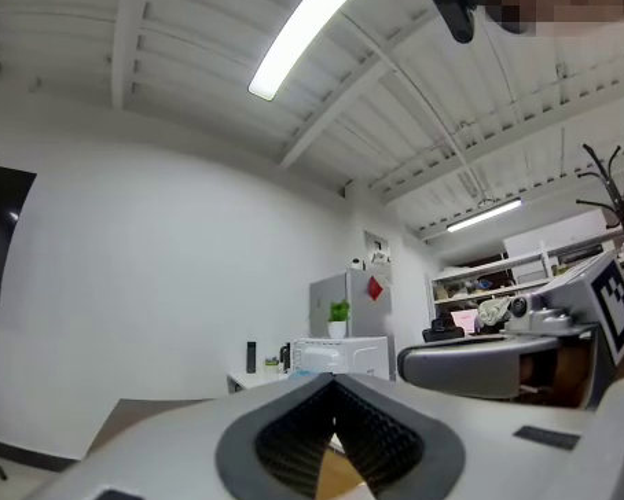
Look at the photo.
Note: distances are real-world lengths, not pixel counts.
Q1. Distance of point (146, 268) relative to point (208, 143)? Round it. Write numbers in words.
A1. one hundred eighteen centimetres

Q2. Point (371, 158) is how far from the camera? Round it. Write numbers in words.
A2. two hundred twenty-one centimetres

Q3. How much farther off is point (337, 236) than point (146, 268)? Round it. Write numbers in words.
A3. one hundred twelve centimetres

Q4. Depth estimate for point (208, 143), please. Round it. Write numbers in words.
A4. one hundred sixty-six centimetres

Q5. Please report the distance between the lens and point (406, 279). Round it. Write numbers in words.
A5. two hundred sixty-one centimetres

Q6. Is point (384, 100) more than 100 centimetres from where the picture was taken? (yes/no)
A6. yes

